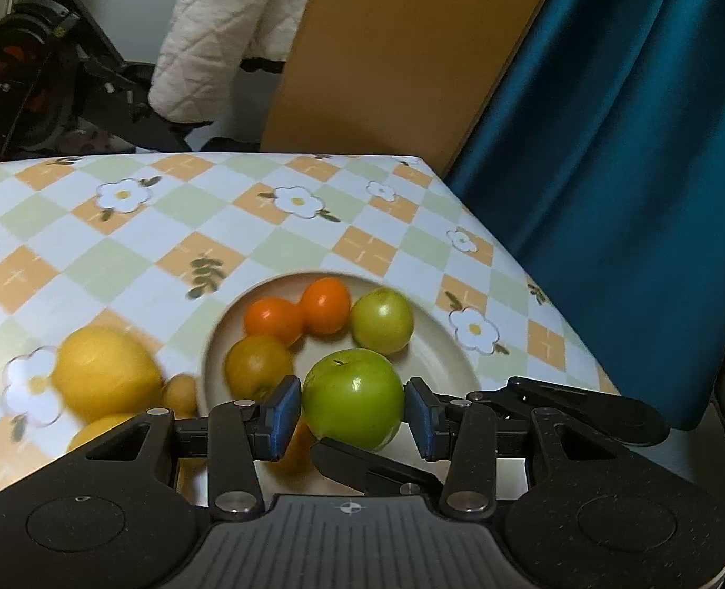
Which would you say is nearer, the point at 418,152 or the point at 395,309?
the point at 395,309

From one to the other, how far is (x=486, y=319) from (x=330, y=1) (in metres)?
0.468

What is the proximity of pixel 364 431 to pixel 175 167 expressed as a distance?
0.355m

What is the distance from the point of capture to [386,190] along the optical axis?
0.485m

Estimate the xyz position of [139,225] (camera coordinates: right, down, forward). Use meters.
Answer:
(-0.192, -0.060, 0.298)

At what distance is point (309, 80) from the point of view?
0.530 meters

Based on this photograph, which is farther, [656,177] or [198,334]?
[656,177]

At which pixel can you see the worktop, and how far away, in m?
(98, 263), 0.256 m

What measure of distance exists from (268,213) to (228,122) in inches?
33.29

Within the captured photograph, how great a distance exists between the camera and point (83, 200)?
29.1cm

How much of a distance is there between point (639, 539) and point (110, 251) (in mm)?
342

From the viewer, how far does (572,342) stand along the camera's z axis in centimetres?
41.6

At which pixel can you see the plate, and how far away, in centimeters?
(445,353), 30.1 centimeters

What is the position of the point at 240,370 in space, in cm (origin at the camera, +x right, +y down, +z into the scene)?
(-6.7, 4.2, 20.8)

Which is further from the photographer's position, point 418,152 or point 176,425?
point 418,152

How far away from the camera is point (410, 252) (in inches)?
16.20

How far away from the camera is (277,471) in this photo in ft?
0.678

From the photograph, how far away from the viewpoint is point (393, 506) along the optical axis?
0.199 ft

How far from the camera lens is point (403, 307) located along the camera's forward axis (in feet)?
0.914
